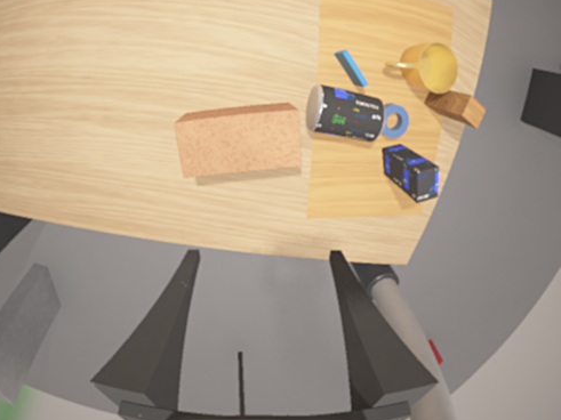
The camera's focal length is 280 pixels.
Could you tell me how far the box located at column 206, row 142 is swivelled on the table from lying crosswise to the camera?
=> 3°
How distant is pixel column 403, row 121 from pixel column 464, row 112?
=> 12 centimetres
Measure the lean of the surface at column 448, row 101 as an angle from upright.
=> 0°
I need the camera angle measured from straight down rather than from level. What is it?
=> 29°
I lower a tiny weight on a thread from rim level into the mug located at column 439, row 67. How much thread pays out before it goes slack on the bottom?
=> 7 centimetres
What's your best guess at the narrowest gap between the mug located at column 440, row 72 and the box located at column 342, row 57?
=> 4 centimetres
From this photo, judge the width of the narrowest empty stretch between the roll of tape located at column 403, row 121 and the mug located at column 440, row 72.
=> 4 centimetres
